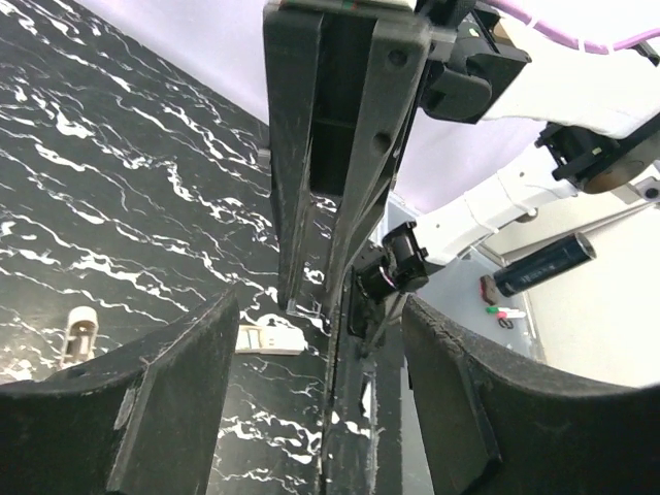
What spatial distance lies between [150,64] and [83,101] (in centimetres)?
15.5

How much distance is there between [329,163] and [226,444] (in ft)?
1.12

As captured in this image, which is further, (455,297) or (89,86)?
(455,297)

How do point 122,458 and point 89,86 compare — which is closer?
point 122,458

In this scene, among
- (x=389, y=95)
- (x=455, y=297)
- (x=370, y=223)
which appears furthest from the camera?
(x=455, y=297)

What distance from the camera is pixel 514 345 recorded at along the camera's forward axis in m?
0.87

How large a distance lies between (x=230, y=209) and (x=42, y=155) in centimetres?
23.1

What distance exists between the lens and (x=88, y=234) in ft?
1.45

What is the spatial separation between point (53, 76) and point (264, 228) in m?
0.34

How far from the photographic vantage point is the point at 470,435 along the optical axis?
0.255 feet

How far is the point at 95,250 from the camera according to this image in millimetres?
437

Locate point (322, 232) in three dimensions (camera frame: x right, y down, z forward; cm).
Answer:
(0.0, -2.9, 67.9)

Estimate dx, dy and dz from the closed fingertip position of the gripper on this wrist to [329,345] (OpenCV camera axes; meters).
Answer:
(0.012, 0.115, 0.418)

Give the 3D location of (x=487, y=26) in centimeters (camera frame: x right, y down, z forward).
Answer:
(11.5, -15.6, 27.8)

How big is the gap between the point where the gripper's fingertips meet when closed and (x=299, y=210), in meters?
0.05

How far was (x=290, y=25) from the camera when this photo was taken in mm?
153

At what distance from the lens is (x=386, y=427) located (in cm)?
55.5

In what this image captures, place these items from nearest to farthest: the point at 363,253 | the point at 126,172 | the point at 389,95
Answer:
the point at 389,95 → the point at 126,172 → the point at 363,253

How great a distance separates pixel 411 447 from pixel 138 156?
54.6cm

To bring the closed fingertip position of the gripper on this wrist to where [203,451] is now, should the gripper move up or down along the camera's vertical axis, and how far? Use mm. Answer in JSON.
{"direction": "down", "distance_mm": 36}

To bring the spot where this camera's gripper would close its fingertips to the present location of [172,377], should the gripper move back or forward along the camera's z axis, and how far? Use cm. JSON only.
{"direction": "back", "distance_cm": 6.2}

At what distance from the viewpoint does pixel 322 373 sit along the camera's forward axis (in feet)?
1.76

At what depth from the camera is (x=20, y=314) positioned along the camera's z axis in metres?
0.37

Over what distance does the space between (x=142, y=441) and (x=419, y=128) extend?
30.66 inches

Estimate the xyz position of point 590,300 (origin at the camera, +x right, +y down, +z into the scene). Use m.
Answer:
(0.615, 0.116, 0.918)

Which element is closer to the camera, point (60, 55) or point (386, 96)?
point (386, 96)

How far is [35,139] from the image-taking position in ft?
1.51
